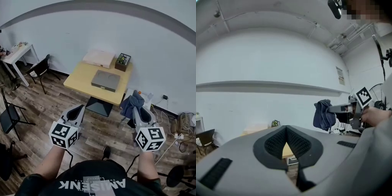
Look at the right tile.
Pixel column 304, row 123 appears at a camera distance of 1.114 m.
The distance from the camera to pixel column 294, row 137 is 0.082 m.
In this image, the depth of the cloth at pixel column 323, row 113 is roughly 0.239 m.
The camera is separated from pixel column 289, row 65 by 0.930 m.
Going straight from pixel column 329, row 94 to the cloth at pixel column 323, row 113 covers 1.436 m.
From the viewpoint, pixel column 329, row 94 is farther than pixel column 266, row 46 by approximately 0.631 m.
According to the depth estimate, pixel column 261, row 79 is 0.736 m from the camera.
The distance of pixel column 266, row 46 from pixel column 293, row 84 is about 0.926 m.
